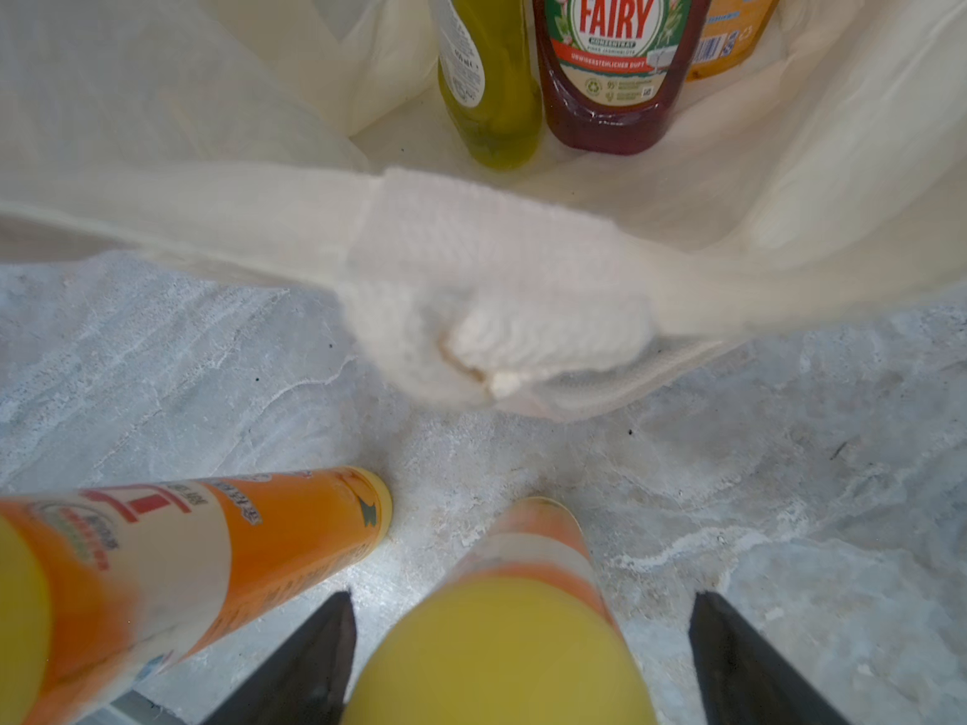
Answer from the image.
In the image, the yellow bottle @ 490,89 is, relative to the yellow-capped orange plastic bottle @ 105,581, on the right.
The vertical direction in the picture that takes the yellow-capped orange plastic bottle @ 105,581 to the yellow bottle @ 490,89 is up.
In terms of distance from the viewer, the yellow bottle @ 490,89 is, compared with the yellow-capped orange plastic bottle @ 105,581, farther.
